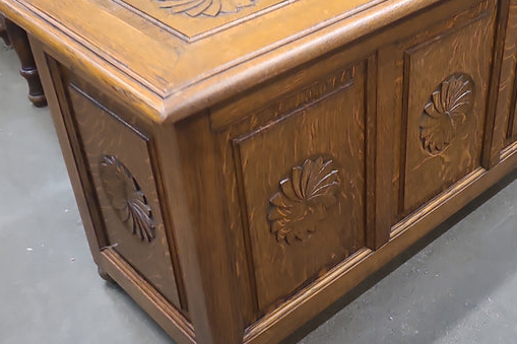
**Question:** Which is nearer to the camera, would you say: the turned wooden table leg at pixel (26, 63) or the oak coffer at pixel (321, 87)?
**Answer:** The oak coffer.

